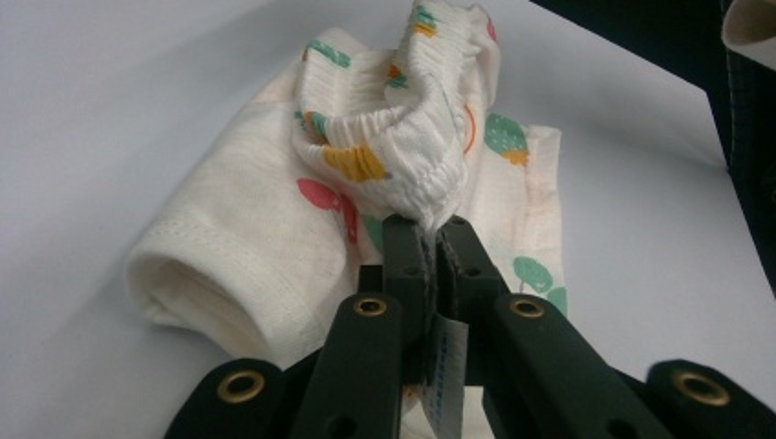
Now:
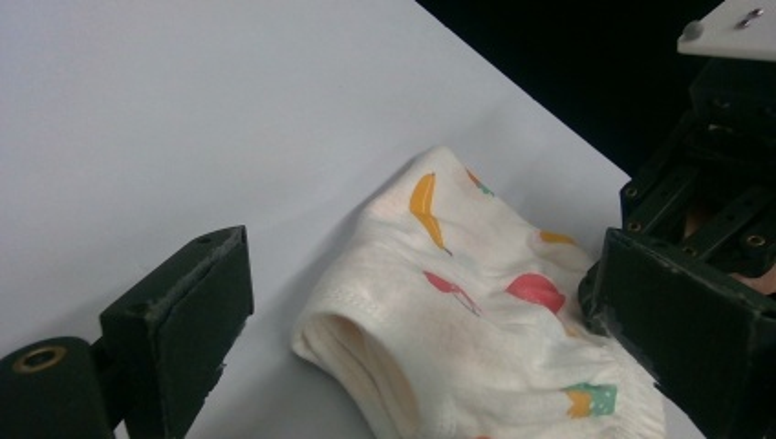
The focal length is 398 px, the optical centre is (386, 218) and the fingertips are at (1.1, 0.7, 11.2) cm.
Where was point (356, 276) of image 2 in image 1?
[193, 199]
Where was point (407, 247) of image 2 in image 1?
[275, 148]
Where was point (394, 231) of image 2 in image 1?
[262, 128]
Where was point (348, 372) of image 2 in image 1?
[225, 325]
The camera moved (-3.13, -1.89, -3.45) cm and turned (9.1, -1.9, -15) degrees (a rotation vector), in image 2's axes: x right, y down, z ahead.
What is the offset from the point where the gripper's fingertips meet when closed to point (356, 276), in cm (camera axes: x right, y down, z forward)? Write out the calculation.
Match in image 1: (193, 199)
Lens distortion: small
Without the rotation = (193, 199) rotated by (-9.1, 1.9, 15) degrees = (213, 215)
Parallax in x = 213 - 356 = -143 px
Pixels from centre = 213 - 386 = -173 px
Depth = (focal length * move right - pixels from centre * move ahead) / parallax = (398 * (-3.13) - (-173) * (-3.45)) / (-143) = (-1245.74 - 596.85) / (-143) = -1842.59 / (-143) = 12.9 cm
Right of the camera = (x - centre x) * depth / focal length = (356 - 386) * 12.9 / 398 = -1.0 cm
Down from the camera = (y - centre y) * depth / focal length = (276 - 218) * 12.9 / 398 = 1.9 cm
Offset = (right, down, depth) - fingertips = (-1.0, 1.9, 12.9) - (1.1, 0.7, 11.2) = (-2.1, 1.2, 1.7) cm
Is that point where the fingertips would close? maybe
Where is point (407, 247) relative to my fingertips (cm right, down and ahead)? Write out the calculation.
Match in image 1: (275, 148)
Lens distortion: small
Without the rotation = (275, 148) rotated by (-9.1, 1.9, 15) degrees = (304, 188)
Parallax in x = 304 - 407 = -103 px
Pixels from centre = 304 - 386 = -82 px
Depth = (focal length * move right - pixels from centre * move ahead) / parallax = (398 * (-3.13) - (-82) * (-3.45)) / (-103) = (-1245.74 - 282.9) / (-103) = -1528.64 / (-103) = 14.8 cm
Right of the camera = (x - centre x) * depth / focal length = (407 - 386) * 14.8 / 398 = 0.8 cm
Down from the camera = (y - centre y) * depth / focal length = (247 - 218) * 14.8 / 398 = 1.1 cm
Offset = (right, down, depth) - fingertips = (0.8, 1.1, 14.8) - (1.1, 0.7, 11.2) = (-0.3, 0.4, 3.6) cm
Is that point where the fingertips would close? no
